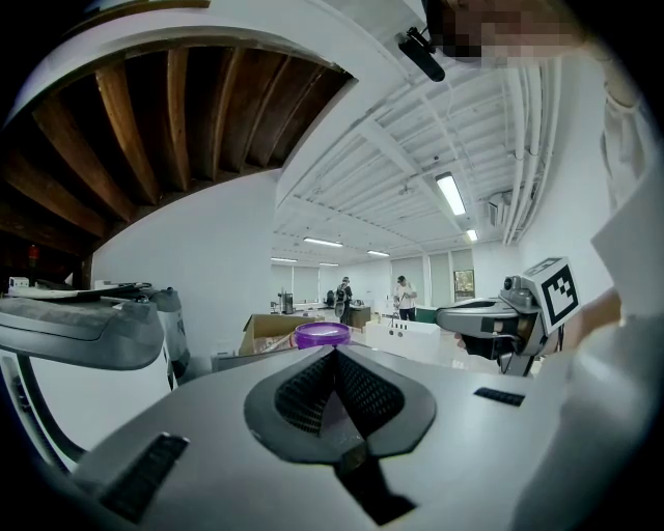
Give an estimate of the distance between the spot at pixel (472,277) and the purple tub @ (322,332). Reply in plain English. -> They're about 602 cm apart.
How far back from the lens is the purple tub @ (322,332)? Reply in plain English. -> I'd say 43 cm.
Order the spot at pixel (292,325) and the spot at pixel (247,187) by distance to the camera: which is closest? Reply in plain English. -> The spot at pixel (292,325) is closer to the camera.
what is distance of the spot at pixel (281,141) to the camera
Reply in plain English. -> It's about 131 cm away.
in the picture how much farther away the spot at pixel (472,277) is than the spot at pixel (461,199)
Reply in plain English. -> Around 248 cm deeper.
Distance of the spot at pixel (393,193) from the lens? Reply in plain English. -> 231 cm from the camera.
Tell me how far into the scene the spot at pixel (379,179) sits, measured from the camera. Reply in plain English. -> Approximately 204 cm.
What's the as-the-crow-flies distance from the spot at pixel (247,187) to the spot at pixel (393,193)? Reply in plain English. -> ~212 cm
